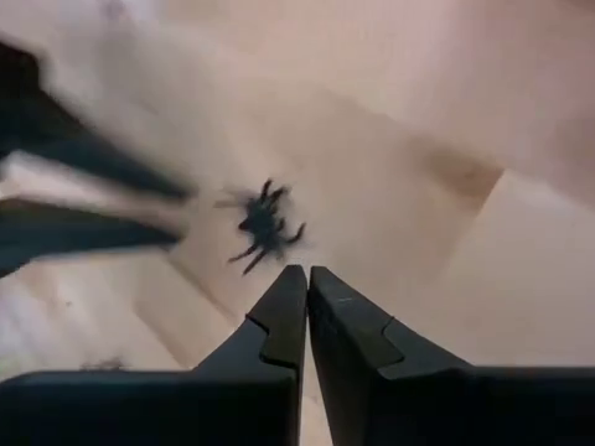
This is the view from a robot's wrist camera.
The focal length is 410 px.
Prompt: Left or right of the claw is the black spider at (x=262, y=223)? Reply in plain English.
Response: Relative to the gripper, the black spider at (x=262, y=223) is on the left.

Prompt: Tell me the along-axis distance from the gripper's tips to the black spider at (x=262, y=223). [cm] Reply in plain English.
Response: The fingertips would come level with the black spider at (x=262, y=223) after a forward move of 2.5 cm.

